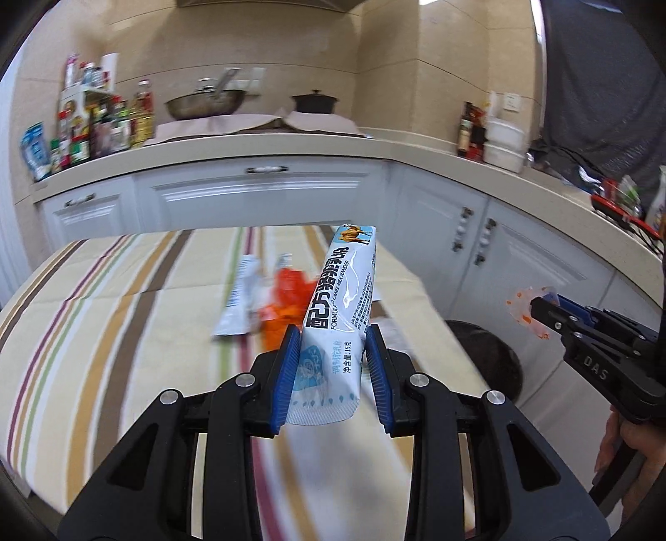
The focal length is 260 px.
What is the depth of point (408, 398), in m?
0.072
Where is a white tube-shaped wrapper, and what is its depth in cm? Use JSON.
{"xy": [327, 384], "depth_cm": 10.3}
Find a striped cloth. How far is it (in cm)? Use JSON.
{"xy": [331, 480], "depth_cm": 13.3}
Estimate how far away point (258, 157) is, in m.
0.635
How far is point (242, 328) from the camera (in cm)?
22.8
